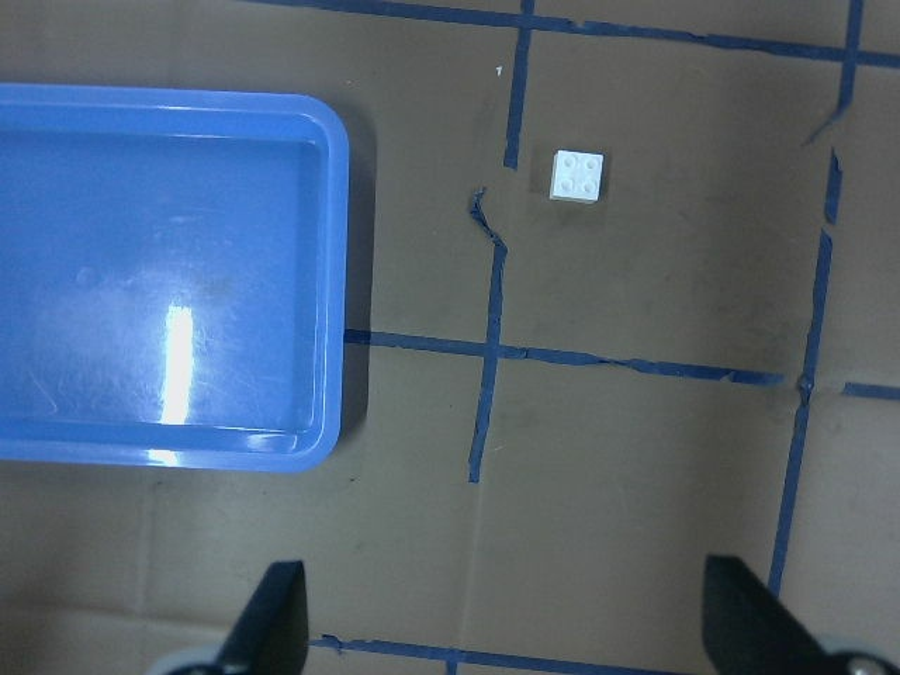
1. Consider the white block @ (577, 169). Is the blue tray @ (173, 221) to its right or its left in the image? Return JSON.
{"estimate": "left"}
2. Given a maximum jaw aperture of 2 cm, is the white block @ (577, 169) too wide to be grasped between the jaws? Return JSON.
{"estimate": true}
